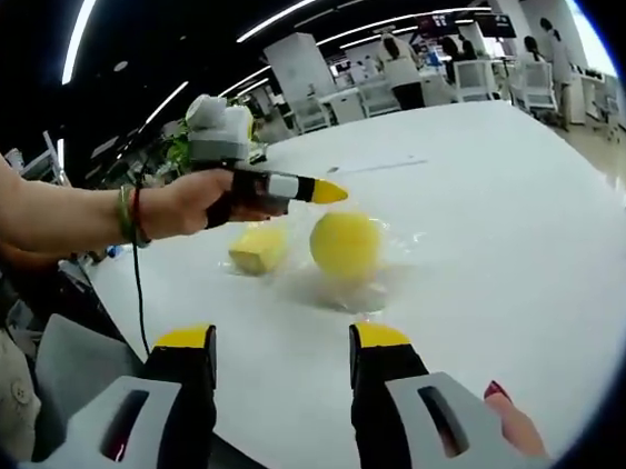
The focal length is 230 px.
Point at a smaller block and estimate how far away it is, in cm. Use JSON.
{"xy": [257, 250], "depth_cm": 35.2}
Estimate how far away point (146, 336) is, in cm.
34.2
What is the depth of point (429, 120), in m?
0.648
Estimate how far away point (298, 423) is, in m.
0.153
